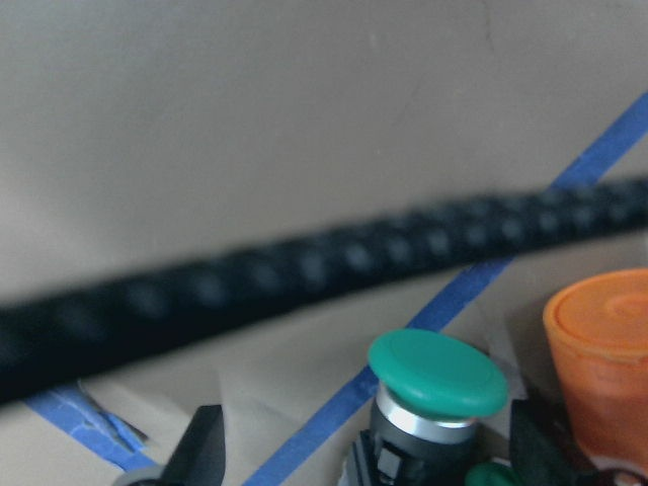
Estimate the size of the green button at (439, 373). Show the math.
Physical size ≈ 3.6 cm
Edges: (371, 367), (504, 379)
Size in pixels = sqrt((504 - 371)^2 + (379 - 367)^2) = 134 px
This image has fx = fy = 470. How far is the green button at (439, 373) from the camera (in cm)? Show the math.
Depth = focal length * physical size / size in pixels = 470 * 3.6 / 134 = 12.6 cm
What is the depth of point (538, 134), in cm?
13.7
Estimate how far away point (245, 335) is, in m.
0.146
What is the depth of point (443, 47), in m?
0.129
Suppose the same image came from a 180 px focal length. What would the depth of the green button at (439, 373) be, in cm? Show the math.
Depth = focal length * physical size / size in pixels = 180 * 3.6 / 134 = 4.8 cm
